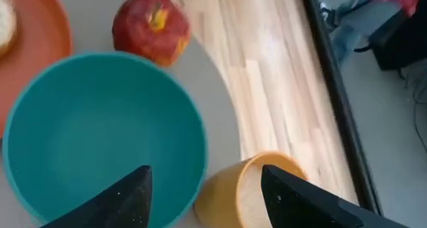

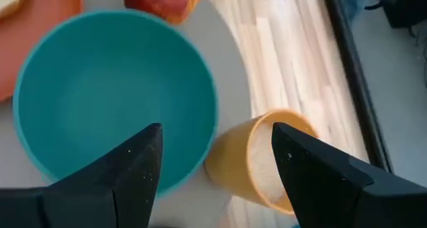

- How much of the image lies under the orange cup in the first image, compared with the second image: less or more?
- Less
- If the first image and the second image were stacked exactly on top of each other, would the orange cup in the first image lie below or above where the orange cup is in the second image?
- Below
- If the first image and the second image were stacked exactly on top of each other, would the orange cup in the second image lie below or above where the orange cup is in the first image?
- Above
